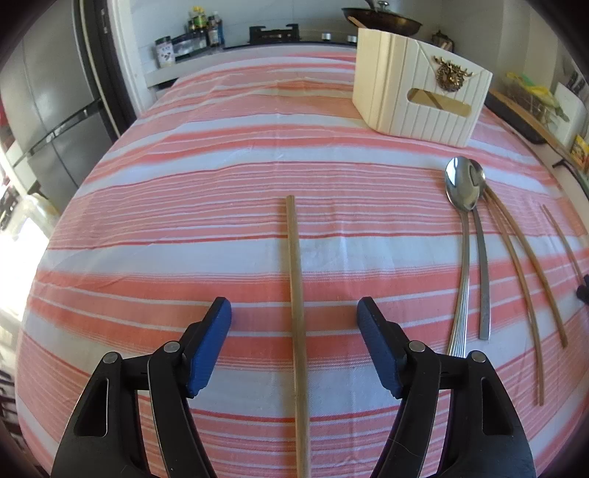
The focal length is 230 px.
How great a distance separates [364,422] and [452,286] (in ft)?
0.33

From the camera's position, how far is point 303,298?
124 mm

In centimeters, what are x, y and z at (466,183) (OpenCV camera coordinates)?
(16.4, -5.7, 16.2)

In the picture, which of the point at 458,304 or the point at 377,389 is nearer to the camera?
the point at 377,389

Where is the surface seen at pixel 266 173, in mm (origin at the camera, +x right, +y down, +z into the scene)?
(-22, -60, 187)

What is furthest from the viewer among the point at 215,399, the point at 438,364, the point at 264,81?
the point at 264,81

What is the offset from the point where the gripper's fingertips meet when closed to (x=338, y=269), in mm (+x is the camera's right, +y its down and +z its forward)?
(28, -19, 3)

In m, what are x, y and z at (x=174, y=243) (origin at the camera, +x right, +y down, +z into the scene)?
(-0.085, 0.000, 0.148)

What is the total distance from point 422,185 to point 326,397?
0.610ft

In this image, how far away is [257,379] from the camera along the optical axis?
0.324 feet

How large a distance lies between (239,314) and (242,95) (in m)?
0.34

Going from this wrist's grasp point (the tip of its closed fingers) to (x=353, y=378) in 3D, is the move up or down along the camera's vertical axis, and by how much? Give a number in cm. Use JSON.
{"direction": "down", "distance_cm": 3.3}

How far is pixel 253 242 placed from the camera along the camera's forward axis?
0.15 meters

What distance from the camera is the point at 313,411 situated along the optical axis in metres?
0.09

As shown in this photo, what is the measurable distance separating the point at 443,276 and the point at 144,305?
0.651 ft

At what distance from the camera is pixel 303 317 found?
0.12m

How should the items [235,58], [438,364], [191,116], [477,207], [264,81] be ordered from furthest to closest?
[235,58] > [264,81] > [191,116] > [477,207] > [438,364]

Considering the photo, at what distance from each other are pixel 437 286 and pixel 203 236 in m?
0.16

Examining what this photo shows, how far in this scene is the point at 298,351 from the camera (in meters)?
0.11

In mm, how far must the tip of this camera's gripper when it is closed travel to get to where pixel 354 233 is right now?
62

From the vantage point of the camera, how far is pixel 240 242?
0.15 metres

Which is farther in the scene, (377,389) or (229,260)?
(229,260)

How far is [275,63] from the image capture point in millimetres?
444

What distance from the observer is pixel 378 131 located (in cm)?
23.3

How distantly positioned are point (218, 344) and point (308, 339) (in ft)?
0.15

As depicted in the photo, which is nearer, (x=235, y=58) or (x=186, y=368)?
(x=186, y=368)

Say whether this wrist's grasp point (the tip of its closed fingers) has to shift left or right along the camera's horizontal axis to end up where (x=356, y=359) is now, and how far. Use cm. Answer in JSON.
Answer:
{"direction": "right", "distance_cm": 3.3}
